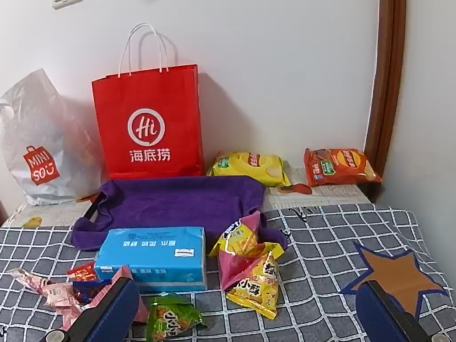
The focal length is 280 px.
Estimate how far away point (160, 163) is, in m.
0.581
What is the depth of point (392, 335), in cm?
7.4
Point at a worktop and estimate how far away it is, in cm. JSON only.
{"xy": [330, 192], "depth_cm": 62.5}
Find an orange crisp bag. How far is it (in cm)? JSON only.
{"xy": [339, 166], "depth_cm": 65.2}
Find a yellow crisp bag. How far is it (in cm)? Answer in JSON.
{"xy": [250, 166], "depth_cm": 63.1}
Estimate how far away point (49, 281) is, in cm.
33.9
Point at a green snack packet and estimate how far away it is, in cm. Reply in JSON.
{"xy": [170, 317], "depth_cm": 28.3}
